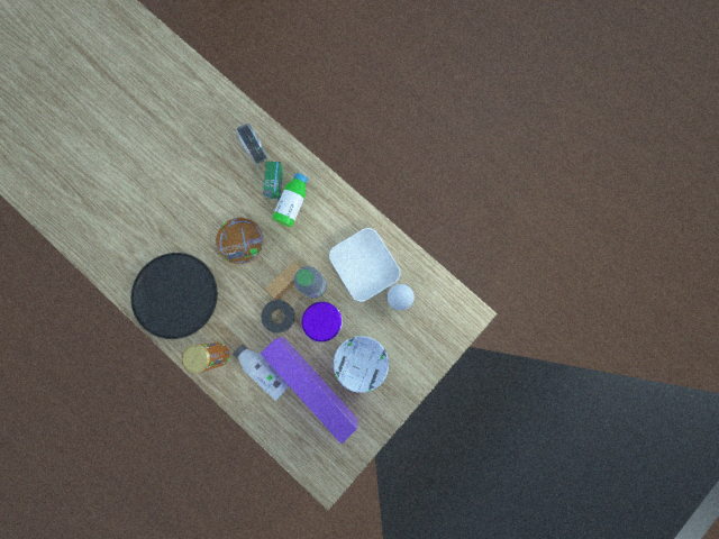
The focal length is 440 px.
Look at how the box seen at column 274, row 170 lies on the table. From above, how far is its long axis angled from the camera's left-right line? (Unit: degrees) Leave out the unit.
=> 86
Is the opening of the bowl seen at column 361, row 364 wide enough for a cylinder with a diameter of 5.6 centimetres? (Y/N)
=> Y
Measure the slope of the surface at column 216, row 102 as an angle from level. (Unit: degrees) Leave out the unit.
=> 0
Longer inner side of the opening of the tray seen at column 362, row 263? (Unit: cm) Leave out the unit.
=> 13.1
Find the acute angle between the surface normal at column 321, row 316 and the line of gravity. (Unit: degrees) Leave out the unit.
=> 0
